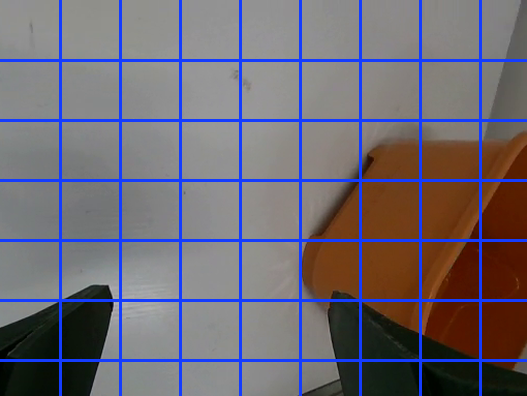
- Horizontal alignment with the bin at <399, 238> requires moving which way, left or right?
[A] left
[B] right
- B
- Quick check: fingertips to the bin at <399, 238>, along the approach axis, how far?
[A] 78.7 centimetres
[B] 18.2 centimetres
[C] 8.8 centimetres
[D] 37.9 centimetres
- B
